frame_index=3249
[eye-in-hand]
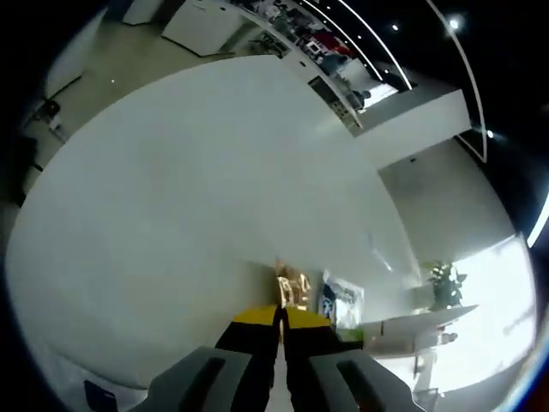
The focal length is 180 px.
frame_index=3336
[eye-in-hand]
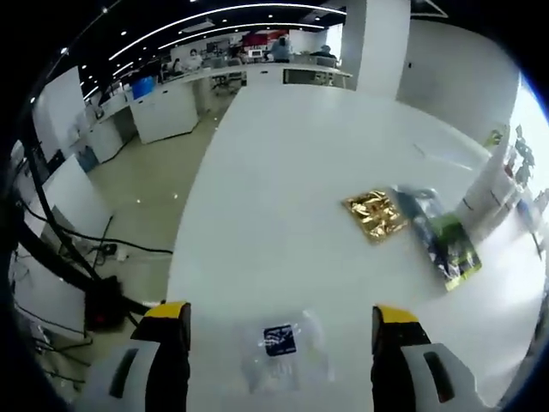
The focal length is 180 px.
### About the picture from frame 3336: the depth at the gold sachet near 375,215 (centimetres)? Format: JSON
{"estimate_cm": 19.7}

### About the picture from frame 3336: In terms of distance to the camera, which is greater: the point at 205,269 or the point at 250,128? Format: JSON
{"estimate": "point at 250,128"}

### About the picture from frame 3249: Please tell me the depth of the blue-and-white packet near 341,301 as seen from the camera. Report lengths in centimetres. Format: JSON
{"estimate_cm": 19.8}

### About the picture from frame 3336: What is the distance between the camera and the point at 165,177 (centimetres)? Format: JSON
{"estimate_cm": 145.3}

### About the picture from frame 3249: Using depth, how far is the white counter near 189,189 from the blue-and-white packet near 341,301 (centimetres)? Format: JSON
{"estimate_cm": 19.9}

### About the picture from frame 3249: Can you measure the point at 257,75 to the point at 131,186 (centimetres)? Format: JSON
{"estimate_cm": 32.9}

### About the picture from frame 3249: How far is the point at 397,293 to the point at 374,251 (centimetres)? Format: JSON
{"estimate_cm": 22.1}

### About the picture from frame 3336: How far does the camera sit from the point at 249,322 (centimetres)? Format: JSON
{"estimate_cm": 13.3}

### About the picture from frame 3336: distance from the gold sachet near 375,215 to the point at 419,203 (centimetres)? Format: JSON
{"estimate_cm": 9.2}

